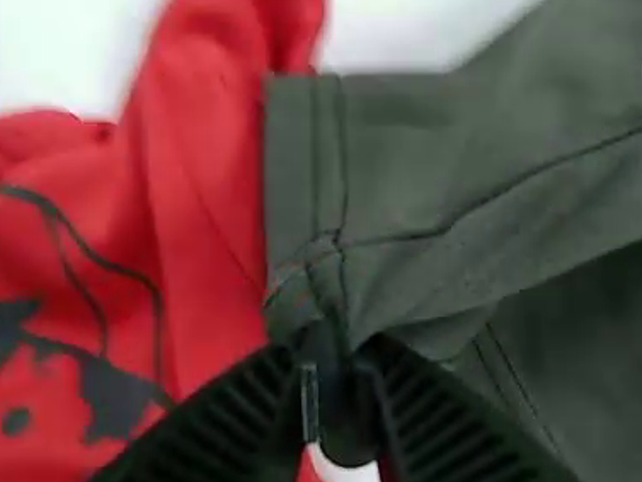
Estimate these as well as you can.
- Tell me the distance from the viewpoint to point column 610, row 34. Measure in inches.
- 7.6 in
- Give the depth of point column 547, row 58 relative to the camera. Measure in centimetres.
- 19.6 cm
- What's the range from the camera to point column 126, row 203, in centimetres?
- 23.4 cm
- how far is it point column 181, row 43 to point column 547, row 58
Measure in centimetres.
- 9.5 cm
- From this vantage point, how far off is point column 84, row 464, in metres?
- 0.237 m
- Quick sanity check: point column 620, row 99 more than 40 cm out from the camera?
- no
